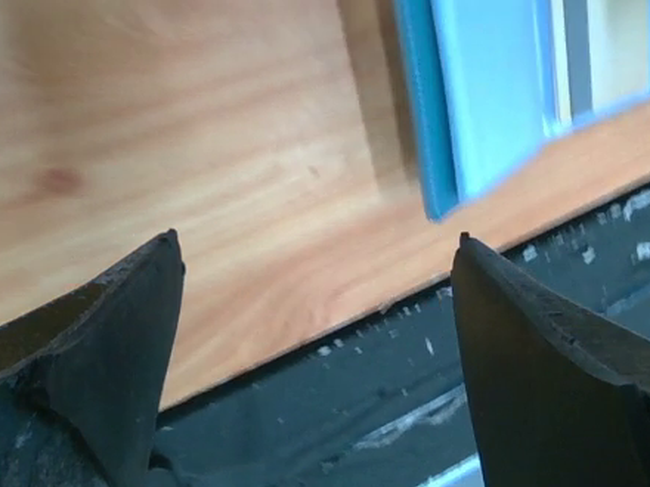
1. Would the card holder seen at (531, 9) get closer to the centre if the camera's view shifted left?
no
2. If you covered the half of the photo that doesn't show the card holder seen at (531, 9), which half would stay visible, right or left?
right
